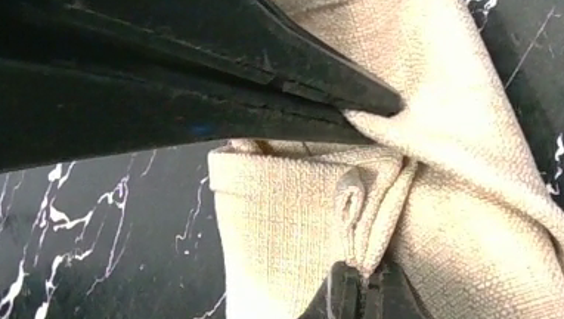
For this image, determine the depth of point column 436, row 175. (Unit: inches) 5.2
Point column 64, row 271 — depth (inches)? 11.9
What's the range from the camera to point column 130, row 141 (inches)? 4.1
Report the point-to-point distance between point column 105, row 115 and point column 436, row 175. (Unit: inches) 2.7
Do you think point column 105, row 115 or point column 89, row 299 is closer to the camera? point column 105, row 115
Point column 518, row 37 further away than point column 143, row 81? yes
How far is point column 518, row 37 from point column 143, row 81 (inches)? 3.5
